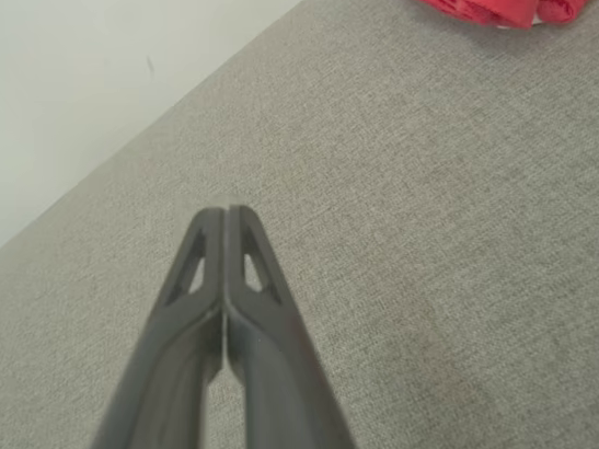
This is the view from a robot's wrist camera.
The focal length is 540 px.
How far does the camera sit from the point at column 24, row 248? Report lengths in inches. The point at column 24, row 248 sits about 16.9in away.
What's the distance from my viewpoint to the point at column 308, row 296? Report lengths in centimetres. About 21.1cm from the camera.
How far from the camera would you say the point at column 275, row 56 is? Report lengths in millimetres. The point at column 275, row 56 sits about 378mm away.
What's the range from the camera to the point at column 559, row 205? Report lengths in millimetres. The depth is 177mm.
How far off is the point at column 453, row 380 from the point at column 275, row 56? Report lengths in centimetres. roughly 27.7cm
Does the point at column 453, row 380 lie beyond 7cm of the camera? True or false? true
